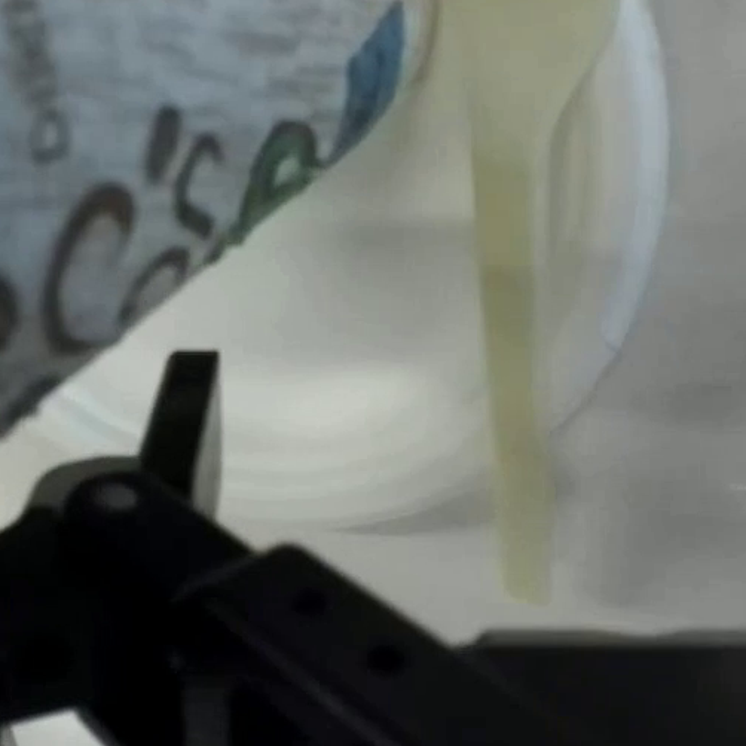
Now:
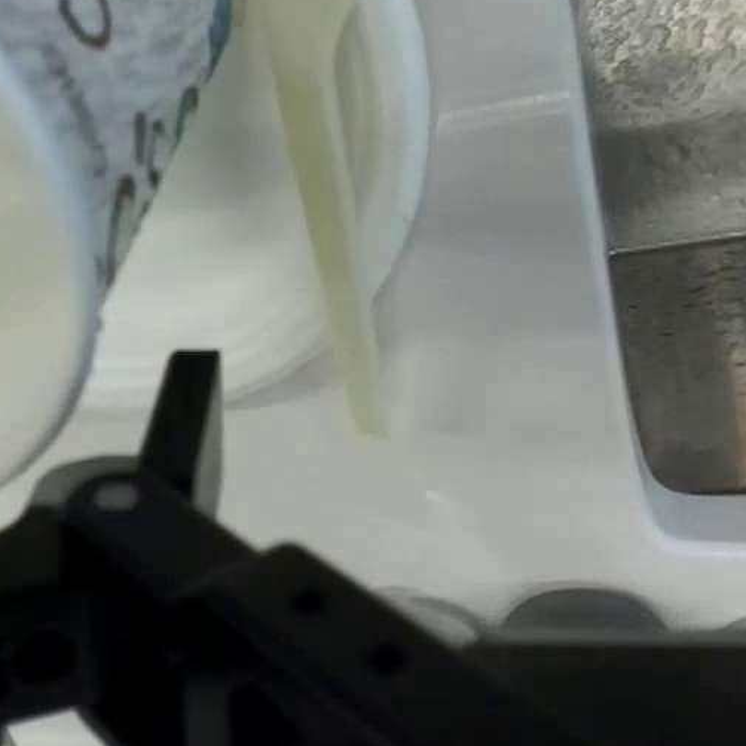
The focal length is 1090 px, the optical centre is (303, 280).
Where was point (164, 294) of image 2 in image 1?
[295, 389]
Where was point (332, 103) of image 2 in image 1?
[537, 190]
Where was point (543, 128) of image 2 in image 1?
out of view
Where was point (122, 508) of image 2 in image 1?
on the gripper
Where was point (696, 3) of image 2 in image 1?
out of view
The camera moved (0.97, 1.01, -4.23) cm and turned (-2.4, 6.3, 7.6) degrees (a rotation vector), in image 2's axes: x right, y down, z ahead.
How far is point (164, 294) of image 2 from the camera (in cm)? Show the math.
Match in image 1: (295, 389)
Lens distortion: small
Without the rotation = (295, 389) rotated by (2.4, -6.3, -7.6) degrees = (187, 352)
Shift in y = 352 - 294 = 58 px
Pixels from centre = 352 - 280 = 72 px
Depth = (focal length · move down - pixels from centre · move ahead) / shift = (1090 · 1.01 - 72 · (-4.23)) / 58 = (1100.9 - (-304.56)) / 58 = 1405.46 / 58 = 24.2 cm
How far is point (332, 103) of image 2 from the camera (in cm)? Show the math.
Match in image 1: (537, 190)
Lens distortion: small
Without the rotation = (537, 190) rotated by (2.4, -6.3, -7.6) degrees = (398, 124)
Shift in x = 398 - 332 = 66 px
Pixels from centre = 398 - 303 = 95 px
Depth = (focal length · move right - pixels from centre · move ahead) / shift = (1090 · 0.97 - 95 · (-4.23)) / 66 = (1057.3 - (-401.85)) / 66 = 1459.15 / 66 = 22.1 cm
